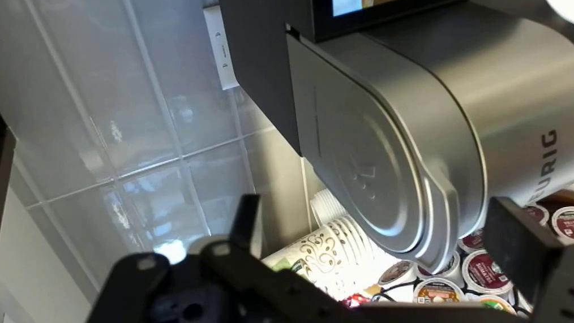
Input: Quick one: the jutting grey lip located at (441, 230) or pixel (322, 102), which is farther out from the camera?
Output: pixel (322, 102)
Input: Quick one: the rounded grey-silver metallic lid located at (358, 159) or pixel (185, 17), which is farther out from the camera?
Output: pixel (185, 17)
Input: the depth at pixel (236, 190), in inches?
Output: around 29.9 in
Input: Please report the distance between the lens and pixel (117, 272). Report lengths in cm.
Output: around 10.3 cm
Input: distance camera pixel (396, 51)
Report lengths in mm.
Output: around 243 mm
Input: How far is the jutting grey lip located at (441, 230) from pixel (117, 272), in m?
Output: around 0.153 m
